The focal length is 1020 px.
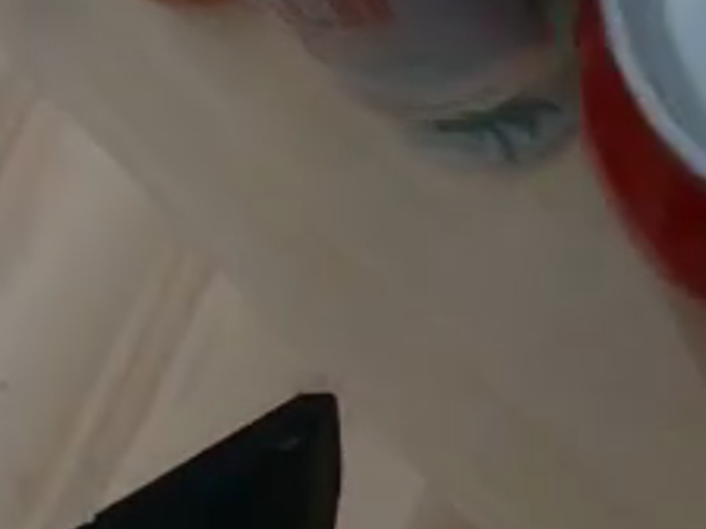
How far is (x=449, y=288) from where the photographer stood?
0.211 m

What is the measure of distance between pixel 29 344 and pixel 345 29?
31.2 centimetres

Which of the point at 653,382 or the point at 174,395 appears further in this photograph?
the point at 174,395

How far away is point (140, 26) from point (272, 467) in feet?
0.616

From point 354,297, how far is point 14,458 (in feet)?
0.814

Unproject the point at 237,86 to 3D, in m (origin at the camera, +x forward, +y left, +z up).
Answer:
(0.240, 0.025, 0.041)

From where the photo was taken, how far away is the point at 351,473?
364mm

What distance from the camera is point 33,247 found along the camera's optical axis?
0.435m

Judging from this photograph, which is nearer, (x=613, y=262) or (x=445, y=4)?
(x=445, y=4)

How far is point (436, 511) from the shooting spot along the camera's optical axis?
13.74 inches

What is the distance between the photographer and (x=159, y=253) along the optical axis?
41.3 cm

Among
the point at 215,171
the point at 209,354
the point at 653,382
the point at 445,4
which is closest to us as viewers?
the point at 445,4

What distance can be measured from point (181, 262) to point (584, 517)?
248mm

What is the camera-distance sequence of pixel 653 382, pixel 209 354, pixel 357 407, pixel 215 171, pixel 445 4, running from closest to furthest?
pixel 445 4, pixel 653 382, pixel 357 407, pixel 215 171, pixel 209 354

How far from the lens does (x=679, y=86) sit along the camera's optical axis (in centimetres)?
7.4

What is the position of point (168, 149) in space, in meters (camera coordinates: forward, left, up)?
(0.244, 0.041, 0.026)

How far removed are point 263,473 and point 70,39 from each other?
19.9 centimetres

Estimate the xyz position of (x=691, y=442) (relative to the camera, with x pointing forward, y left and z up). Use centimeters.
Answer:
(18.6, -6.4, -3.4)

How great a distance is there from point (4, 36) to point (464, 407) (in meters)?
0.152

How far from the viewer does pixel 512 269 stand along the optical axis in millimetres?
206

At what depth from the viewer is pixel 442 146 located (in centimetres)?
20.0

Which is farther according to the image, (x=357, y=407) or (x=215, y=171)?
(x=215, y=171)

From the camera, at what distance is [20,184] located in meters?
0.445
